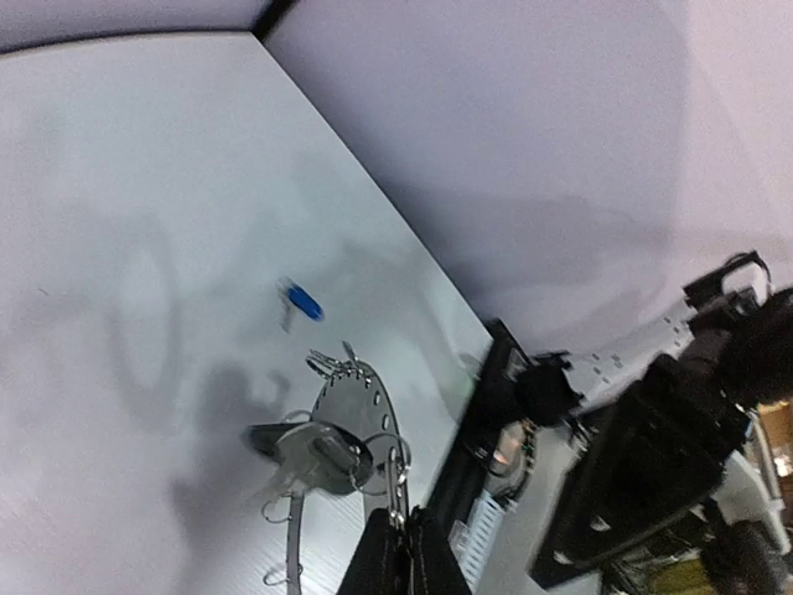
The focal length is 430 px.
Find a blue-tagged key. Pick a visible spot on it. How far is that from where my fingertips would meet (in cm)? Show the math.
Where the fingertips would meet: at (399, 526), depth ≈ 9.2 cm
Blue-tagged key: at (295, 298), depth ≈ 45.1 cm
Forward = object depth - fingertip depth = 45.1 - 9.2 = 35.9 cm
Right of the fingertips ≈ -10.3 cm
Down from the fingertips ≈ -5.6 cm
Distance = √(forward² + right² + down²) = √(35.9² + (-10.3)² + (-5.6)²) = 37.8 cm
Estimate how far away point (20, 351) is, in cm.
22.9
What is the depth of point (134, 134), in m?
0.38
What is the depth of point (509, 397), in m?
0.58
